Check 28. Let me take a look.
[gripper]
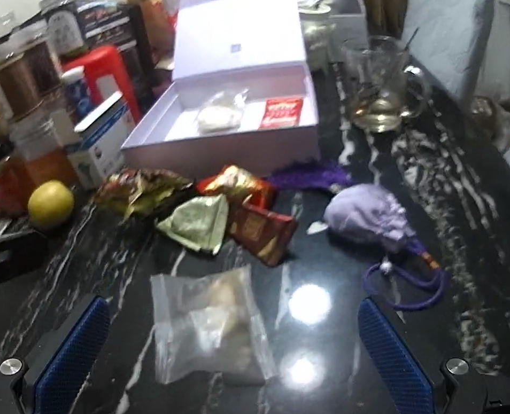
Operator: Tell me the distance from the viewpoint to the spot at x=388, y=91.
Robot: 35.7cm
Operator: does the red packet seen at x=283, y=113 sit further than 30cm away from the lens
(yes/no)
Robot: Yes
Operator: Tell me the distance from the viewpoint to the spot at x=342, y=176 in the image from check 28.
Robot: 33.1cm
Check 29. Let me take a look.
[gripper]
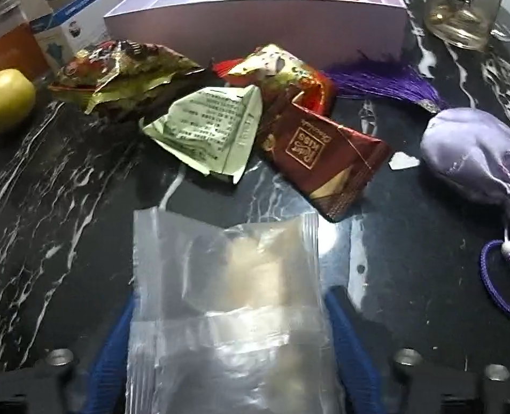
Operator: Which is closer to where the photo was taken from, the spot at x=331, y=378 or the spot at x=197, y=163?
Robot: The spot at x=331, y=378
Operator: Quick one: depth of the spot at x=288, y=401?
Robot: 9.5cm
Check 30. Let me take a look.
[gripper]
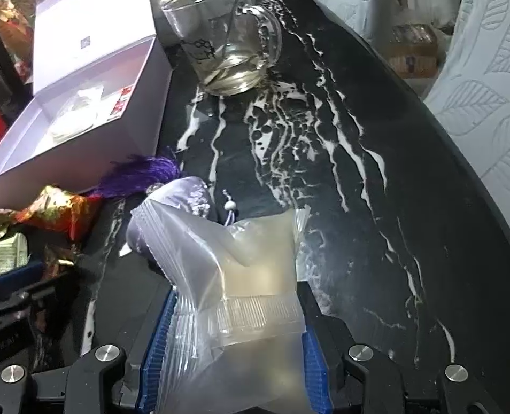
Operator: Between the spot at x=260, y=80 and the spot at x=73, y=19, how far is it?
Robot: 34.8cm
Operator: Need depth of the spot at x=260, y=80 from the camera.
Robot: 32.7cm
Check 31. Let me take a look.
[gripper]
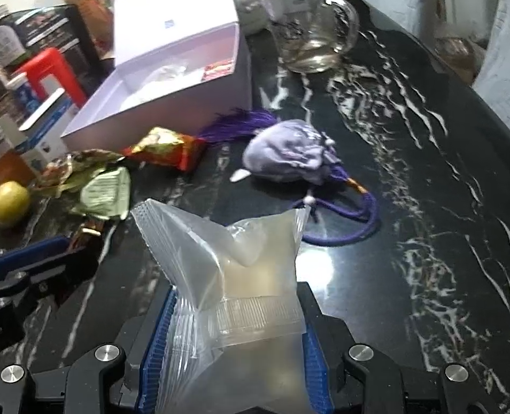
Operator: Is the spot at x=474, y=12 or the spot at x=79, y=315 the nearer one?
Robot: The spot at x=79, y=315
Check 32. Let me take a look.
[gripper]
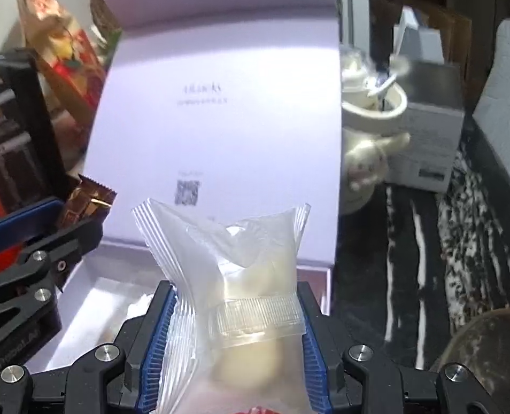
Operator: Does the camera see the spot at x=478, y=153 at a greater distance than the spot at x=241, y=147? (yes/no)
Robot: Yes
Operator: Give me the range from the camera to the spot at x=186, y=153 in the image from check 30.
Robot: 28.2cm
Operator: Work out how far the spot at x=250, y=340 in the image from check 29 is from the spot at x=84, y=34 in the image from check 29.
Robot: 29.4cm
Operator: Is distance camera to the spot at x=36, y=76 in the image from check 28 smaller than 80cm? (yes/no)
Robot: Yes
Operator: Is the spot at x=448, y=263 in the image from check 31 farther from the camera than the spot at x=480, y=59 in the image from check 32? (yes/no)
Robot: No
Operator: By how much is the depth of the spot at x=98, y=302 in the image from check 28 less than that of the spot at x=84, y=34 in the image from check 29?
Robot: 14.1cm
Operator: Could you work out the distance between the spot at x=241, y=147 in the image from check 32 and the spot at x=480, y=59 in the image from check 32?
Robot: 315.2cm
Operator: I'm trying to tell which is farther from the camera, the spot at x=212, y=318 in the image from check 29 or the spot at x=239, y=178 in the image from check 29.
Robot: The spot at x=239, y=178 in the image from check 29
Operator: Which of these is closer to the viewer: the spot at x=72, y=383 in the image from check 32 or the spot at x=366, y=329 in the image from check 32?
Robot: The spot at x=72, y=383 in the image from check 32
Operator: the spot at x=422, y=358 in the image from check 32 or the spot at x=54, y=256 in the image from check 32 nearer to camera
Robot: The spot at x=54, y=256 in the image from check 32
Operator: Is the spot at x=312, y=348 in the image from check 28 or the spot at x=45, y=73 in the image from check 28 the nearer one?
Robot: The spot at x=312, y=348 in the image from check 28
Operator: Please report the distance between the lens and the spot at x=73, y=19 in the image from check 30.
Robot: 40.6cm
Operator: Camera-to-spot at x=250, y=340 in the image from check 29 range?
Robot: 10.3cm
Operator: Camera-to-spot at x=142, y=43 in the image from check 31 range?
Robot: 48.2cm
